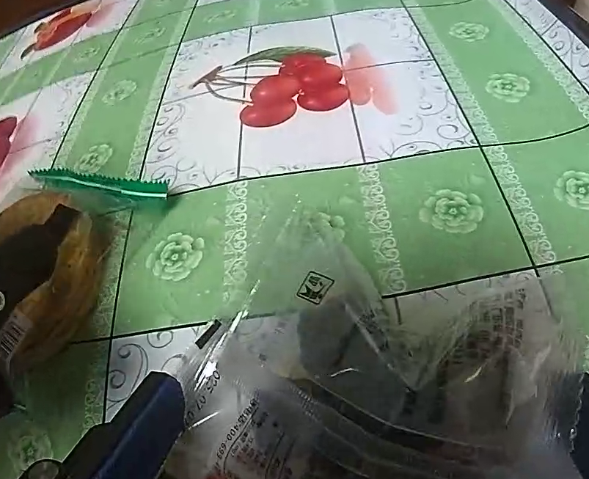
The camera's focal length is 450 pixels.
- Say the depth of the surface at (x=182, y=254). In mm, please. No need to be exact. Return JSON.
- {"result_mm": 156}
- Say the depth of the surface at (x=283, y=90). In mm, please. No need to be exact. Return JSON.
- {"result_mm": 206}
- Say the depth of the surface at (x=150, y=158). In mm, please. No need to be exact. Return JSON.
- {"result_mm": 193}
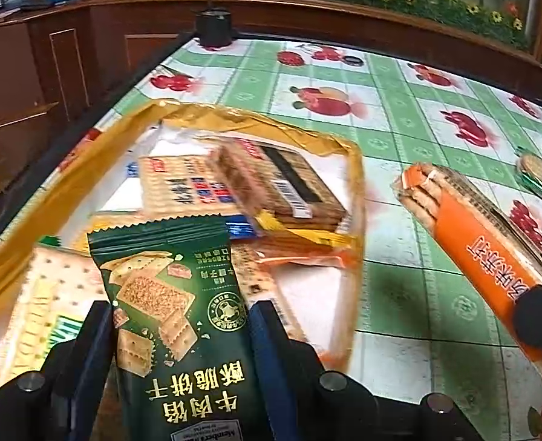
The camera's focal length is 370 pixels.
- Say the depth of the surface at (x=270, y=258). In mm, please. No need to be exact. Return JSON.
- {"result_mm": 208}
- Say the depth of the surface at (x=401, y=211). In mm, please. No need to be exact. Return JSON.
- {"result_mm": 297}
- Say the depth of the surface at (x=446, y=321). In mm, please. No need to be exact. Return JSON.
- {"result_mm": 220}
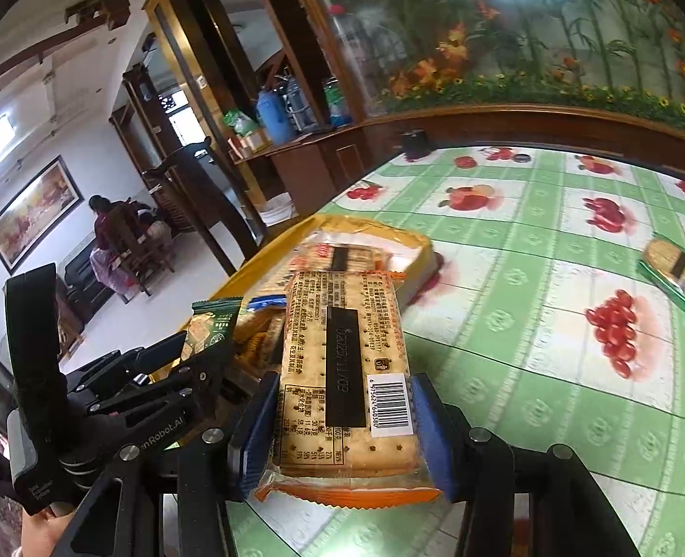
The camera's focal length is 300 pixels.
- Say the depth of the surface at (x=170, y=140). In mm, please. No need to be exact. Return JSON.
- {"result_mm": 2920}
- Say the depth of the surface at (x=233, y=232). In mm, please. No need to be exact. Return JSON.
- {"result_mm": 1051}
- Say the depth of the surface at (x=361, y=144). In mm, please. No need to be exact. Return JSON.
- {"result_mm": 1422}
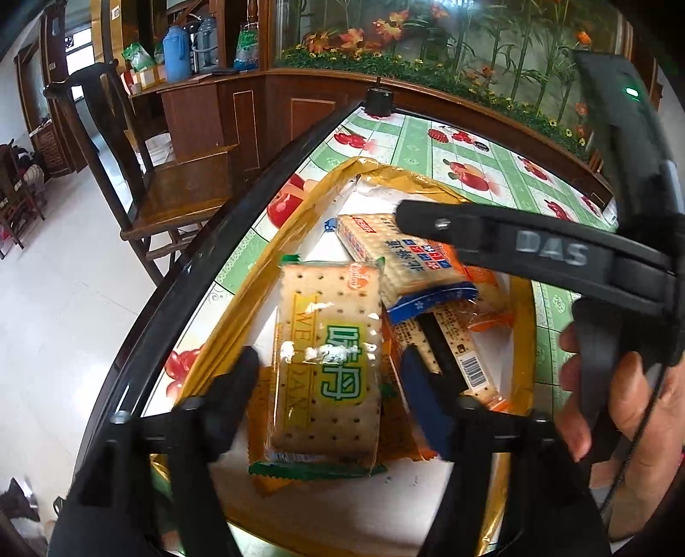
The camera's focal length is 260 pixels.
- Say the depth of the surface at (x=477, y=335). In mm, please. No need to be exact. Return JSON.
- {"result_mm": 177}
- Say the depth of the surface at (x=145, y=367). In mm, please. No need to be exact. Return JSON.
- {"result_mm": 140}
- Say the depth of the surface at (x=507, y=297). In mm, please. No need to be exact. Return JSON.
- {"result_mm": 176}
